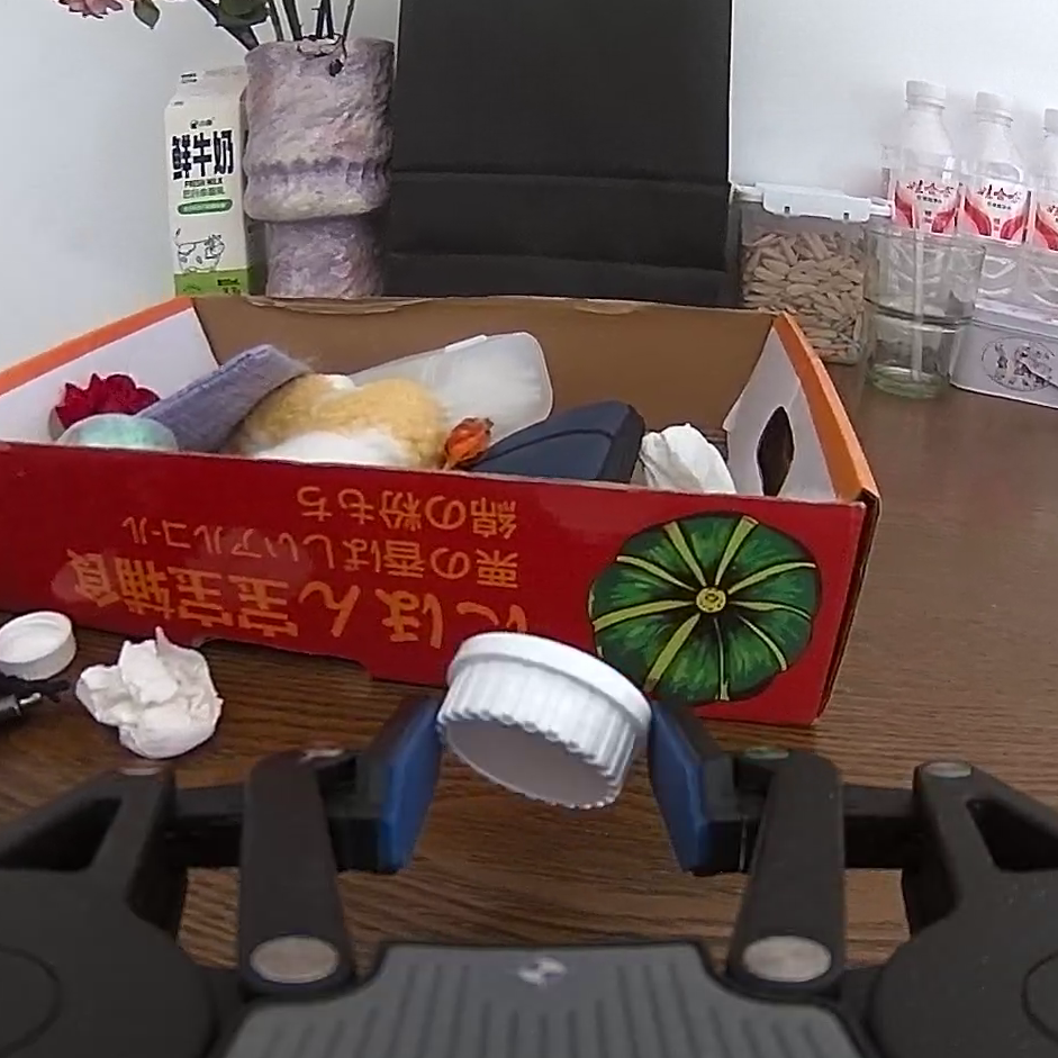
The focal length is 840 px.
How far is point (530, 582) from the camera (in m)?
0.22
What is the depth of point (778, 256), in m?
0.57
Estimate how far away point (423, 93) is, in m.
0.57
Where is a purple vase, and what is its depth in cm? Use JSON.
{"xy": [317, 165], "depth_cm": 59.8}
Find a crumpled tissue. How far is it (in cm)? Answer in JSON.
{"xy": [153, 692], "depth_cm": 20.6}
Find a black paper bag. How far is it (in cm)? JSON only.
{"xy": [567, 110], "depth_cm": 55.5}
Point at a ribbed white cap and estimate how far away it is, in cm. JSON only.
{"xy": [543, 722], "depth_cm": 13.3}
